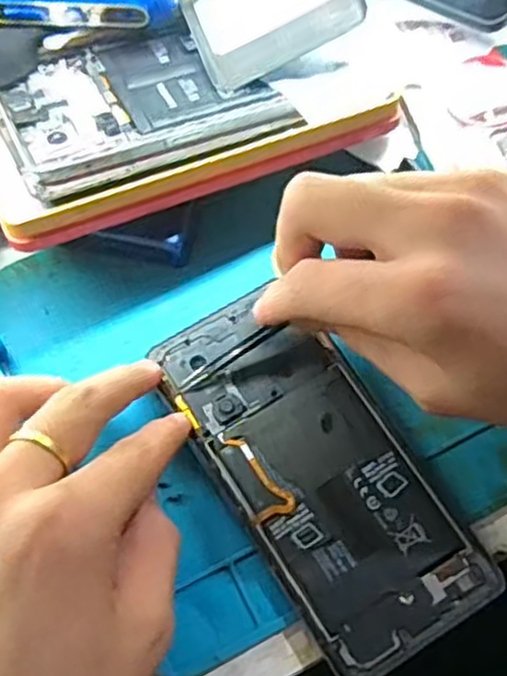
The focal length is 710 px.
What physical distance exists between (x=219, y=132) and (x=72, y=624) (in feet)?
0.71

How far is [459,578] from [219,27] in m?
0.26

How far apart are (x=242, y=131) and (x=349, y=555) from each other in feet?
0.62

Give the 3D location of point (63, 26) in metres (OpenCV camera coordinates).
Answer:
(-0.082, -0.132, 0.341)

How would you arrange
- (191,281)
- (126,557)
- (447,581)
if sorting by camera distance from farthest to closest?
(191,281), (447,581), (126,557)

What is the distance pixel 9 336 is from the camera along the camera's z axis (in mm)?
320

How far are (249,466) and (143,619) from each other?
0.270 ft

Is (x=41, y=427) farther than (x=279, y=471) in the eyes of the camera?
No

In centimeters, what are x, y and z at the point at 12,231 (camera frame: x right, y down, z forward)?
(-9.5, -3.9, 29.8)

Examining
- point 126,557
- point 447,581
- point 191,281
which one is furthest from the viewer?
point 191,281

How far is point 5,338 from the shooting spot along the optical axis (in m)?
0.32

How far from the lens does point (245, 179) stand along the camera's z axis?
33.3cm

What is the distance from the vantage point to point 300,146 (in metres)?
0.34

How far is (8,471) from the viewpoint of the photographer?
0.700 ft

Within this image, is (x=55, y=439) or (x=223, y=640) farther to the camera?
(x=223, y=640)

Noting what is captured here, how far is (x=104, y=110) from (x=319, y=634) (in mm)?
237

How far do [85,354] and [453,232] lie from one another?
16.7 centimetres

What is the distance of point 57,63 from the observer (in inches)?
13.94

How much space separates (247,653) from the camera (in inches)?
10.15

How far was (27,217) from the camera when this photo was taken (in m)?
0.30

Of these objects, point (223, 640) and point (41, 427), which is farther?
point (223, 640)

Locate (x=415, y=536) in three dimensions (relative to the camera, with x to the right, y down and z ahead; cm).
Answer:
(6.2, 7.7, 26.3)

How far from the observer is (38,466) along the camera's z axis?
8.65 inches
